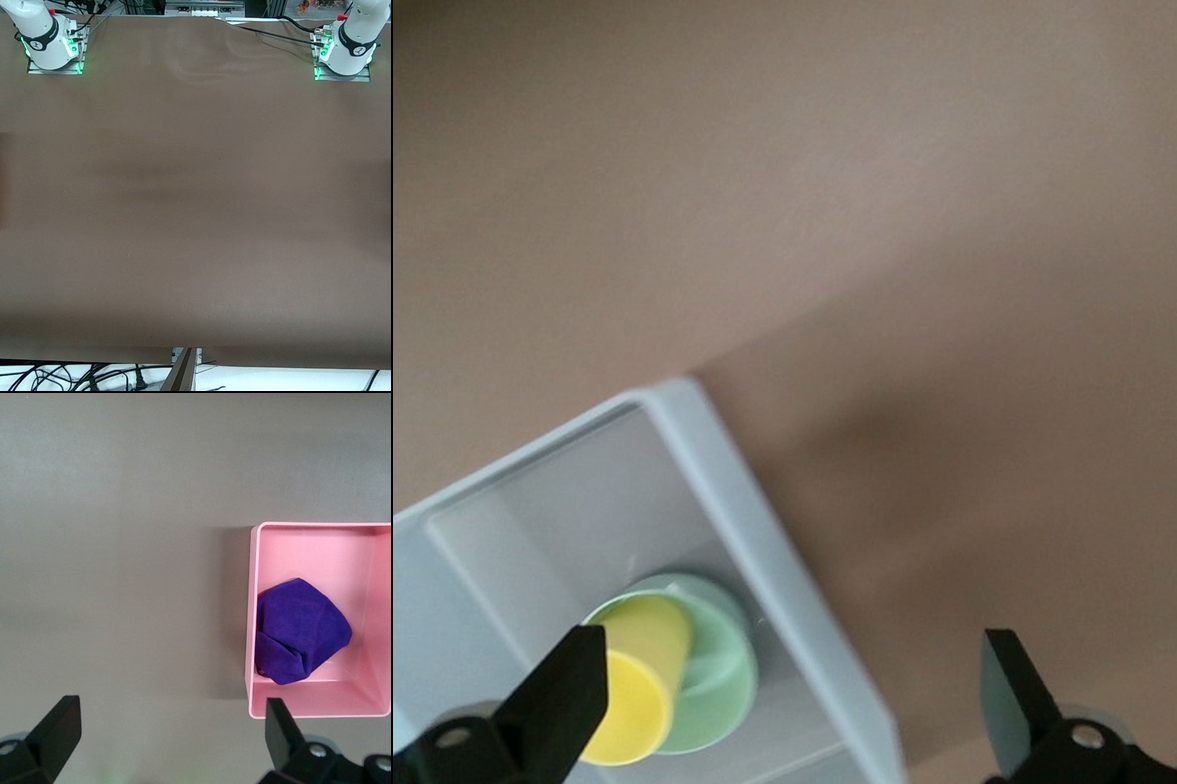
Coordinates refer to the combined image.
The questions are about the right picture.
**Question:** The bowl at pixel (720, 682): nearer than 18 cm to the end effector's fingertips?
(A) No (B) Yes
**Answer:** A

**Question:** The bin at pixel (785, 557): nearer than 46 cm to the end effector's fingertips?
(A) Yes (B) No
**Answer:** A

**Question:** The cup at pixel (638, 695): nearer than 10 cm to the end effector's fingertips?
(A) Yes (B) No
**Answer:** B

